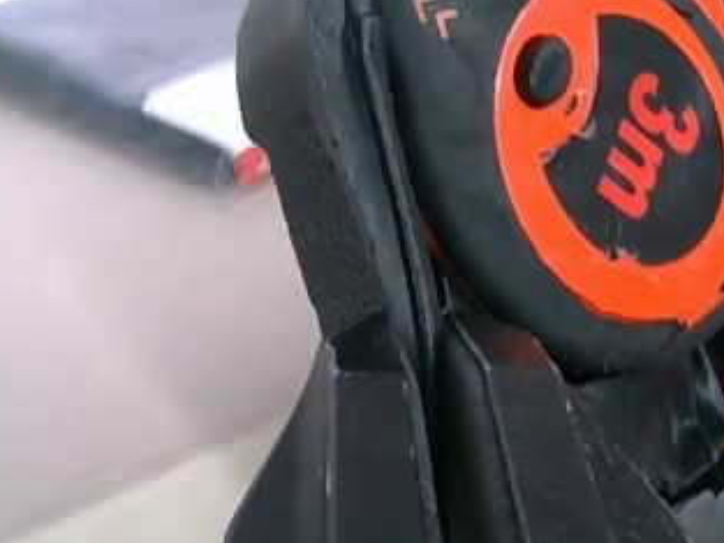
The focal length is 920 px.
| pixel 609,262 depth from viewpoint | 108 millimetres |
| pixel 590,169 range from camera | 108 millimetres |
| pixel 82,68 z distance from camera | 390 millimetres |
| further back: pixel 711,31 or pixel 294,42 | pixel 711,31 |
| estimated 3D distance, pixel 590,169 to pixel 82,68 | 326 millimetres |
